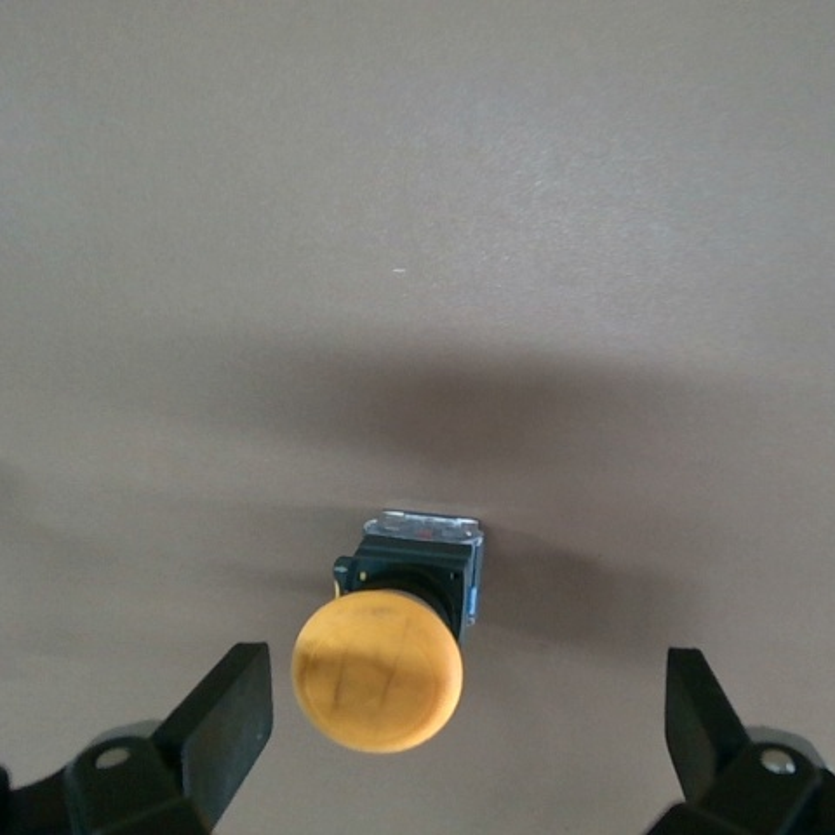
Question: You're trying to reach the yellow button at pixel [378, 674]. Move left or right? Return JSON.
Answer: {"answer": "left"}

